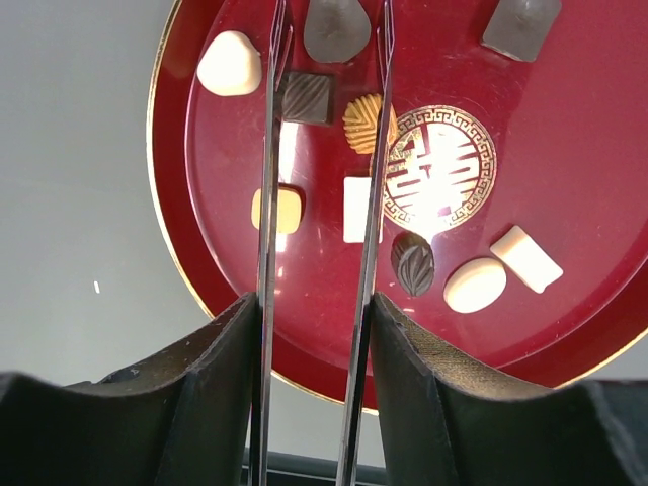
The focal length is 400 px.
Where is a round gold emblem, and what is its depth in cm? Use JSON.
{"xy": [441, 166], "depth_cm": 22.2}
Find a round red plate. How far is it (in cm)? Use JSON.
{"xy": [563, 116], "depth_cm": 21.1}
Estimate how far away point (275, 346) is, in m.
0.255
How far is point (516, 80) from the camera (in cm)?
20.6
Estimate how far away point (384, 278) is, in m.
0.246
